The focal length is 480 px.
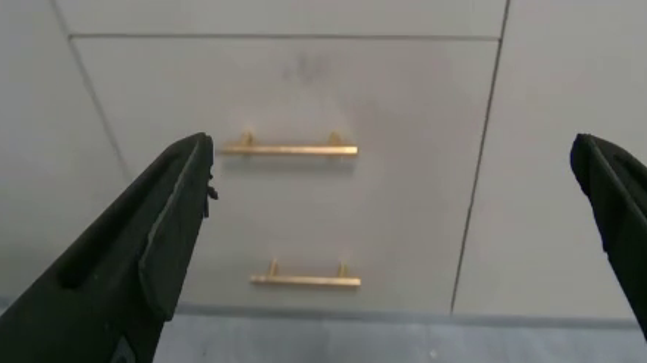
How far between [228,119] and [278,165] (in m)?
0.083

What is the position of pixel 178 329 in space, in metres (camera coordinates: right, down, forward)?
(-0.239, 0.245, 0.830)

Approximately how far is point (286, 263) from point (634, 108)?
49.6 centimetres

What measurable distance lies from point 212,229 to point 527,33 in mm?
469

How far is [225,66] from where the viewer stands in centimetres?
48.5

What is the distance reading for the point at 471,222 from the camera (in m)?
0.634

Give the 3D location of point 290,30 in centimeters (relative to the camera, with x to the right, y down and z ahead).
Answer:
(-3.1, -14.5, 45.2)

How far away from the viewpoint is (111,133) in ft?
1.833

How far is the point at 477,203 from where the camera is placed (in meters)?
0.606

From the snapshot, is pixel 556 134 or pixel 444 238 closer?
pixel 556 134

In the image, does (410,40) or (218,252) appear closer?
(410,40)

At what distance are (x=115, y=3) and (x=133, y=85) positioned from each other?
91mm

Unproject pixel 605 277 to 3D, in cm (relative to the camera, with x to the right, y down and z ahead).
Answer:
(42.0, 14.3, 69.3)

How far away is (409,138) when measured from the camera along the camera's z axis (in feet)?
1.759

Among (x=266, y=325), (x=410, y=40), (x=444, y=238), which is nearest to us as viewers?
(x=410, y=40)

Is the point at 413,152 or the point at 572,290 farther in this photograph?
the point at 572,290

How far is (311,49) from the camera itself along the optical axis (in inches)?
18.31

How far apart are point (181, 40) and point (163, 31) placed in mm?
17

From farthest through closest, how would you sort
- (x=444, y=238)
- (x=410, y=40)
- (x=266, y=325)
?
(x=266, y=325)
(x=444, y=238)
(x=410, y=40)

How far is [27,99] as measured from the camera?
534 mm

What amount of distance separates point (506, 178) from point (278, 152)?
27.6cm

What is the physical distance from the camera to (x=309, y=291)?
762mm

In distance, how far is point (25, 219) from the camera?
70.6 cm
